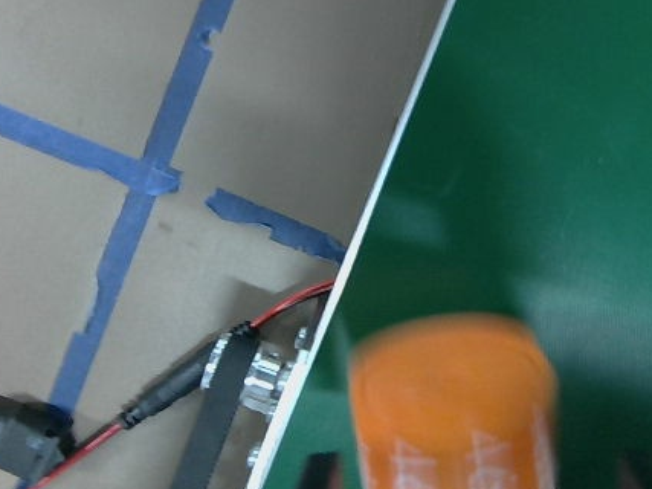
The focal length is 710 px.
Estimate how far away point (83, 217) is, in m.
0.252
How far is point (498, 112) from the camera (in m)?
0.185
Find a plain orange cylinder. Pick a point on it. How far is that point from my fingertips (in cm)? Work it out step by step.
Where the fingertips would meet: at (476, 487), depth ≈ 16.0 cm
Plain orange cylinder: at (452, 391), depth ≈ 17.1 cm
Ahead = object depth - fingertip depth = 17.1 - 16.0 = 1.1 cm
Right of the fingertips ≈ -0.5 cm
Down from the fingertips ≈ -1.9 cm
Total distance = √(ahead² + right² + down²) = √(1.1² + (-0.5)² + (-1.9)²) = 2.3 cm
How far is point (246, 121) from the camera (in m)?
0.251
